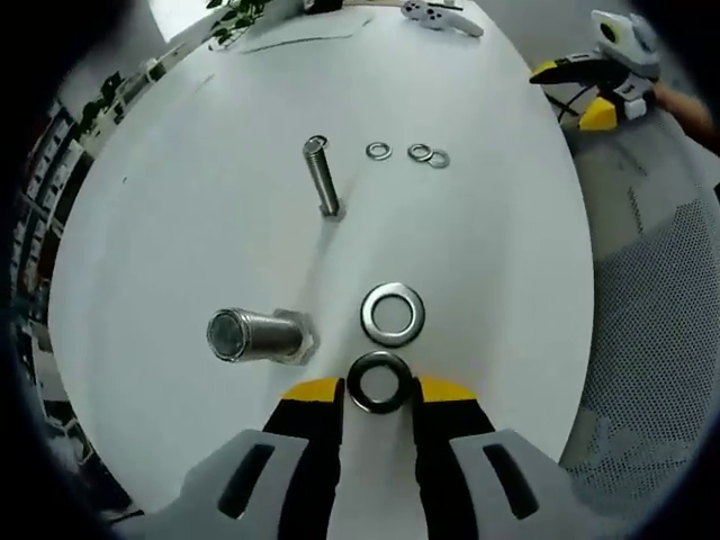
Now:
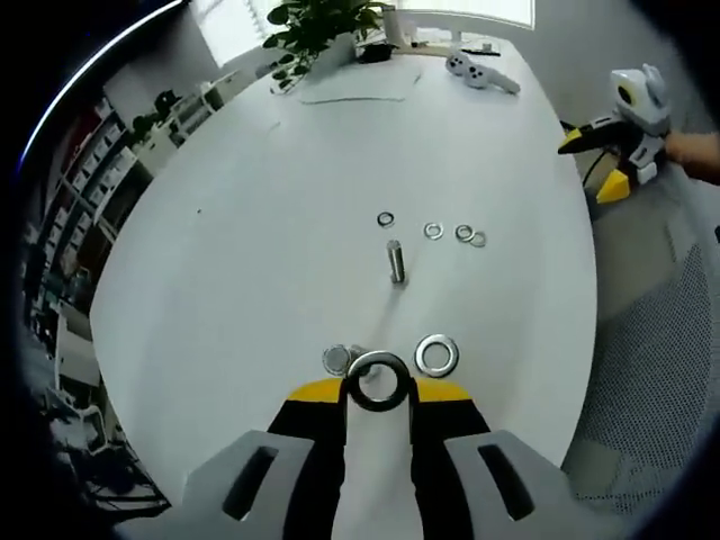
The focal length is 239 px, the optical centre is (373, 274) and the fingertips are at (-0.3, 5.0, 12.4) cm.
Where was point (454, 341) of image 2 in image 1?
[416, 293]
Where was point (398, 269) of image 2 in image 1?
[329, 197]
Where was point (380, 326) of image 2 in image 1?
[310, 276]
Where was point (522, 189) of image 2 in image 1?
[489, 113]
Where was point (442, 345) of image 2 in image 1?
[400, 299]
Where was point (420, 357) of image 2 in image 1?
[368, 314]
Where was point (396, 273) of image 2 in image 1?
[327, 203]
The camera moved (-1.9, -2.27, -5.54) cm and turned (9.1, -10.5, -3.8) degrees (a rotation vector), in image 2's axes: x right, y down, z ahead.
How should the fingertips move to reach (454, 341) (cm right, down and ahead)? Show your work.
In image 1: (416, 293)
Lens distortion: small
With the camera's turn undone = (416, 293) rotated by (-9.1, 10.5, 3.8) degrees = (462, 339)
Disparity in x = 462 − 454 = 8 px, too small to triangulate
Depth by eye ≈ 18.5 cm
Right of the camera ≈ 6.7 cm
Down from the camera ≈ 5.6 cm
Offset = (right, down, depth) − fingertips = (6.7, 5.6, 18.5) − (-0.3, 5.0, 12.4) = (7.0, 0.6, 6.1) cm
Between the fingers? no
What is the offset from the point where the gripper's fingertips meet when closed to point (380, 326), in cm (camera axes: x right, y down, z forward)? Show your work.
In image 1: (310, 276)
Lens distortion: small
With the camera's turn undone = (310, 276) rotated by (-9.1, 10.5, 3.8) degrees = (353, 311)
Disparity in x = 353 − 380 = -27 px
Pixels from centre = 353 − 373 = -20 px
Depth = (focal length × move right − pixels from centre × move ahead) ÷ disparity = (239 × (-1.9) − (-20) × (-5.54)) ÷ (-27) = (-454.1 − 110.8) ÷ (-27) = -564.9 ÷ (-27) = 20.9 cm
Right of the camera ≈ 0.6 cm
Down from the camera ≈ 4.7 cm
Offset = (right, down, depth) − fingertips = (0.6, 4.7, 20.9) − (-0.3, 5.0, 12.4) = (0.9, -0.3, 8.5) cm
Between the fingers? no
